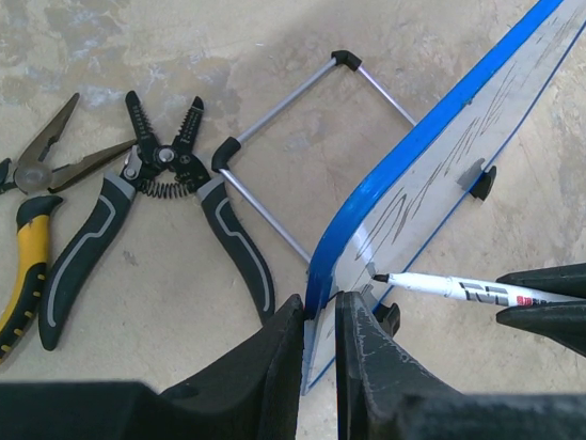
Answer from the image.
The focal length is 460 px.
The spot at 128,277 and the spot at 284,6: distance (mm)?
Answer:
241
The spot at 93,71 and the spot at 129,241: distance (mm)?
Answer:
117
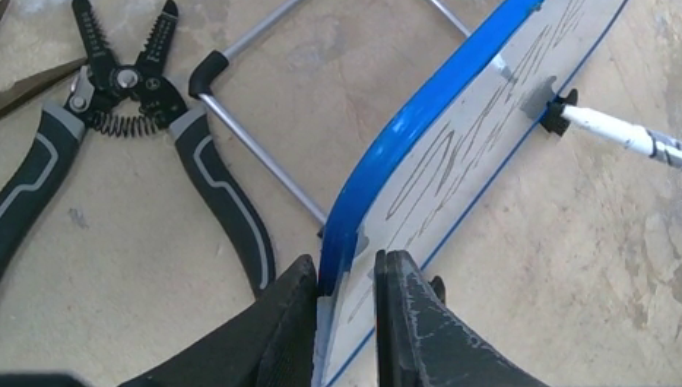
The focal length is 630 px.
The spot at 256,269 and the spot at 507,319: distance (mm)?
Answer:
145
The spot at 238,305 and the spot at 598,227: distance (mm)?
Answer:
226
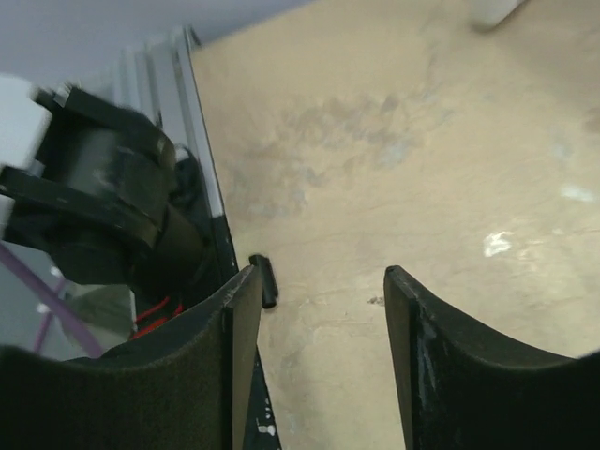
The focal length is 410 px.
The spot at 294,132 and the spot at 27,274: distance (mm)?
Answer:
226
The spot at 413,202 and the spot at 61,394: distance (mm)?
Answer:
285
